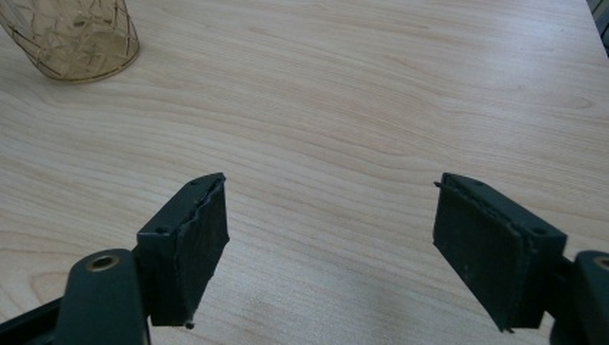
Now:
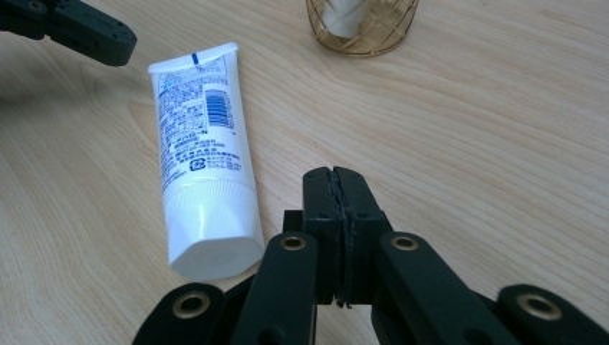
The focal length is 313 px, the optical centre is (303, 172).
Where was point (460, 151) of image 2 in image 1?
[157, 143]
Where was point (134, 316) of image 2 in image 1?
out of view
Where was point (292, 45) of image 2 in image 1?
[18, 79]
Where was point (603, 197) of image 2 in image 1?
[262, 154]
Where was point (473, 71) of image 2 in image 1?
[185, 78]
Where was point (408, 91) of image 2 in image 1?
[124, 102]
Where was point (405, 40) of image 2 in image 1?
[134, 62]
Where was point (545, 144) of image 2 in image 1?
[229, 124]
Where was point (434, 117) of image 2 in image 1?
[142, 120]
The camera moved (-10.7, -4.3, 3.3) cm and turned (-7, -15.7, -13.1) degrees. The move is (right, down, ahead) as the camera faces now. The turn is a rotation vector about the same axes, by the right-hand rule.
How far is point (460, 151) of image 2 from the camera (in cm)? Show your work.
In image 1: (157, 143)
Lens distortion: small
Without the rotation = (157, 143) rotated by (7, 15.7, 13.1) degrees = (263, 86)
Parallax in x = 263 - 460 = -197 px
Pixels from centre = 263 - 303 = -40 px
Depth = (focal length * move right - pixels from centre * move ahead) / parallax = (313 * (-10.7) - (-40) * 3.3) / (-197) = (-3349.1 - (-132)) / (-197) = -3217.1 / (-197) = 16.3 cm
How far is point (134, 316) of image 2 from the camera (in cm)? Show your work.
In image 1: out of view, so can't triangulate
Depth by eye ~ 13.3 cm
